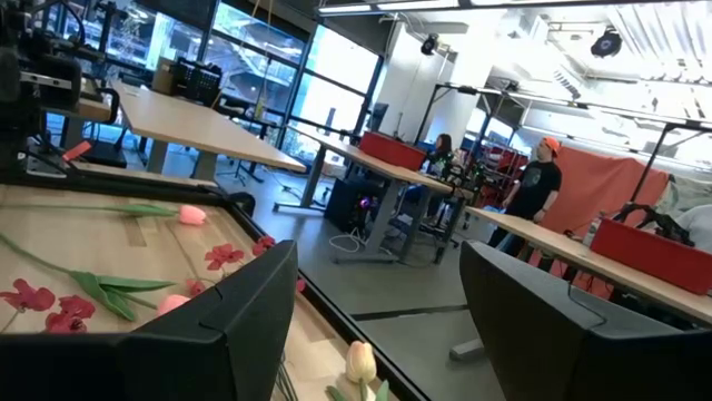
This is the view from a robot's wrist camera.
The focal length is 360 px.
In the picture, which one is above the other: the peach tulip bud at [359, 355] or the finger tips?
the finger tips
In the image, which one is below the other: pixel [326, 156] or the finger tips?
the finger tips
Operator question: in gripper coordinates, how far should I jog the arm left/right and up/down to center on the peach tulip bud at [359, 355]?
0.4 cm to the left and 24.3 cm down
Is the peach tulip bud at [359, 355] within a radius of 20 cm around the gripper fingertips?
nope
